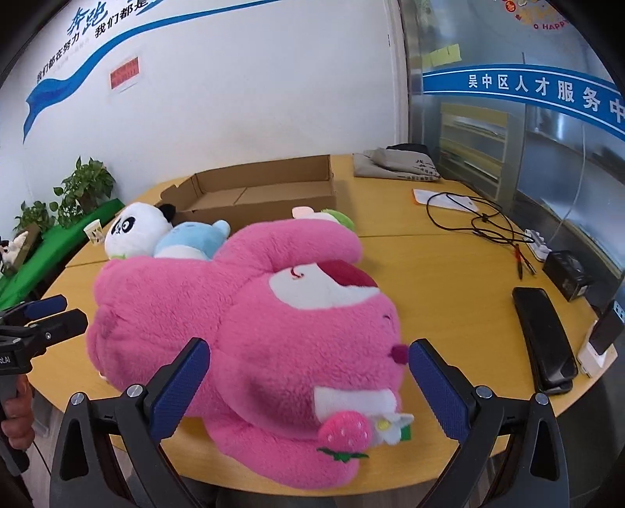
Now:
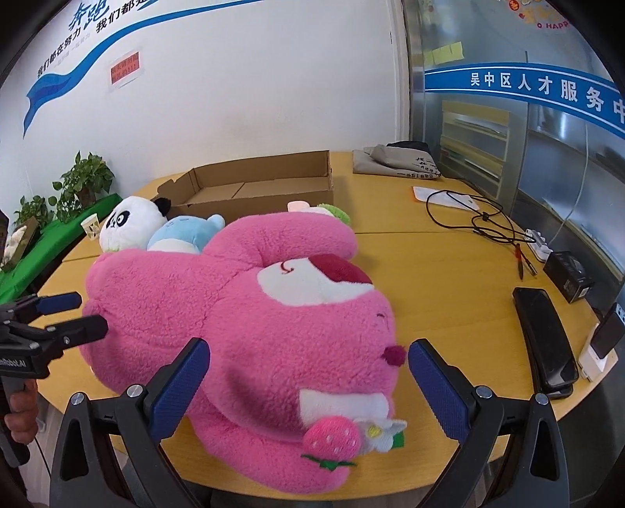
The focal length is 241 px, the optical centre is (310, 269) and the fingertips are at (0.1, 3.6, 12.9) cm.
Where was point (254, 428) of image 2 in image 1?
[268, 427]
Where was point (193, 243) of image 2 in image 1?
[201, 249]
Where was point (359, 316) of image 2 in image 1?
[367, 318]
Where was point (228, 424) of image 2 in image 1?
[242, 423]
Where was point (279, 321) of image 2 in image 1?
[293, 324]
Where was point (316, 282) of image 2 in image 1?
[325, 286]
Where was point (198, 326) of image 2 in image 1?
[213, 330]
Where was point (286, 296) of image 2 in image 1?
[297, 301]
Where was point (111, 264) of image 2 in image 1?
[122, 271]
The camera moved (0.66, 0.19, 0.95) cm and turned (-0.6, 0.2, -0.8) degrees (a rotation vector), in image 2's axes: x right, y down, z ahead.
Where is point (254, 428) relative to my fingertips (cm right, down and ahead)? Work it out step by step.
Match in image 1: (268, 427)
Lens distortion: too large to triangulate
Depth ≈ 11.5 cm
Right of the camera ≈ -3.3 cm
Down from the camera ≈ 9.3 cm
Offset = (right, down, depth) - fingertips = (-3.3, 9.3, 11.5) - (0.1, 3.6, 12.9) = (-3.4, 5.7, -1.4) cm
If I closed now, would that point be between the fingertips? no
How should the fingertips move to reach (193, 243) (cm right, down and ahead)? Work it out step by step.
Match in image 1: (201, 249)
Lens distortion: small
Without the rotation = (201, 249) rotated by (0.6, -0.2, 0.8) degrees = (200, 245)
Disparity in x = 200 - 193 = 7 px, too small to triangulate
Depth ≈ 28.1 cm
Right of the camera ≈ -14.9 cm
Down from the camera ≈ -3.3 cm
Offset = (right, down, depth) - fingertips = (-14.9, -3.3, 28.1) - (0.1, 3.6, 12.9) = (-15.0, -6.9, 15.2) cm
If I closed now, would that point be between the fingertips? no
